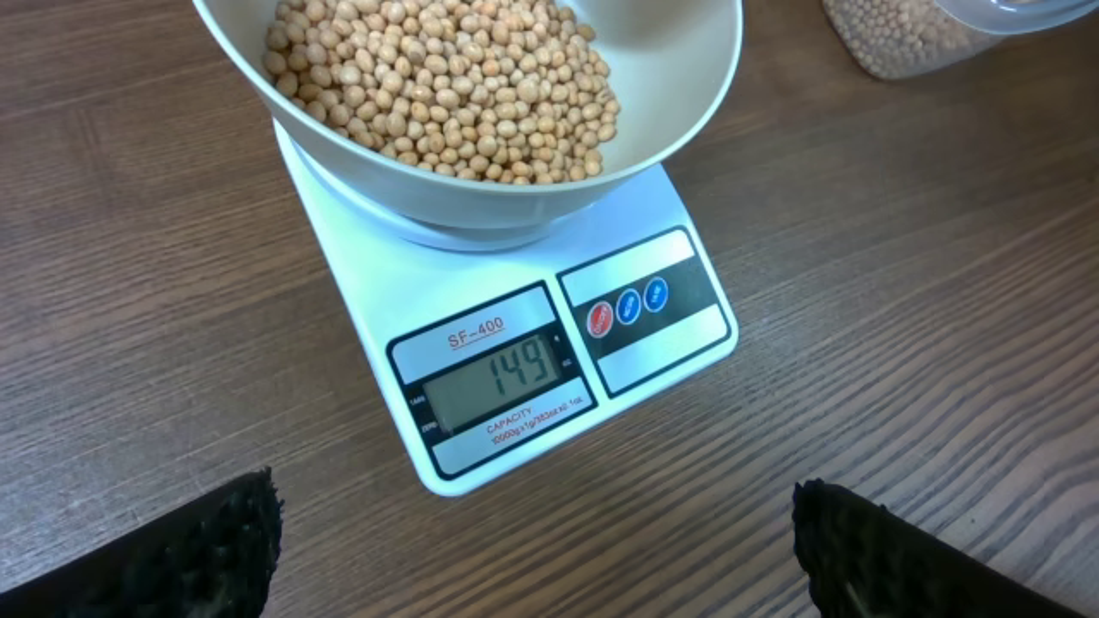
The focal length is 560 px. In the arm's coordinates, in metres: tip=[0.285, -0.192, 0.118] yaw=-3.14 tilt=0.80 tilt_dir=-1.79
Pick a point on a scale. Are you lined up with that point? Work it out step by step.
Scale: pixel (352, 241)
Where the gripper would land if lowered vertically: (470, 499)
Error right in the image ≈ -0.052 m
Error up in the image ≈ 0.092 m
Image right, in the arm's axes = (cos(yaw), sin(yaw)) = (cos(-3.14), sin(-3.14)) = (-1.000, -0.002)
Image up, in the arm's axes = (-sin(yaw), cos(yaw)) = (0.002, -1.000)
Move = error right × image right + error up × image up = -0.052 × (-1.000, -0.002) + 0.092 × (0.002, -1.000) = (0.052, -0.092) m
Goal = tip + move = (0.285, -0.192) + (0.052, -0.092) = (0.337, -0.284) m
Length of the move = √(0.052² + (-0.092)²) = 0.106 m
Lined up (within 0.02 m)? 0.106 ≥ 0.02, so no
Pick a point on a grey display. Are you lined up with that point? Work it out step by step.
Grey display: pixel (495, 378)
Where the gripper would land if lowered vertically: (470, 499)
Error right in the image ≈ 0.006 m
Error up in the image ≈ 0.045 m
Image right, in the arm's axes = (cos(yaw), sin(yaw)) = (cos(-3.14), sin(-3.14)) = (-1.000, -0.002)
Image up, in the arm's axes = (-sin(yaw), cos(yaw)) = (0.002, -1.000)
Move = error right × image right + error up × image up = 0.006 × (-1.000, -0.002) + 0.045 × (0.002, -1.000) = (-0.006, -0.045) m
Goal = tip + move = (0.285, -0.192) + (-0.006, -0.045) = (0.279, -0.237) m
Length of the move = √((-0.006)² + (-0.045)²) = 0.045 m
Lined up (within 0.02 m)? 0.045 ≥ 0.02, so no
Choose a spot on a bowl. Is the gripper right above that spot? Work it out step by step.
Bowl: pixel (682, 119)
Where the gripper would land if lowered vertically: (470, 499)
Error right in the image ≈ 0.052 m
Error up in the image ≈ 0.117 m
Image right, in the arm's axes = (cos(yaw), sin(yaw)) = (cos(-3.14), sin(-3.14)) = (-1.000, -0.002)
Image up, in the arm's axes = (-sin(yaw), cos(yaw)) = (0.002, -1.000)
Move = error right × image right + error up × image up = 0.052 × (-1.000, -0.002) + 0.117 × (0.002, -1.000) = (-0.052, -0.117) m
Goal = tip + move = (0.285, -0.192) + (-0.052, -0.117) = (0.233, -0.309) m
Length of the move = √((-0.052)² + (-0.117)²) = 0.128 m
Lined up (within 0.02 m)? 0.128 ≥ 0.02, so no
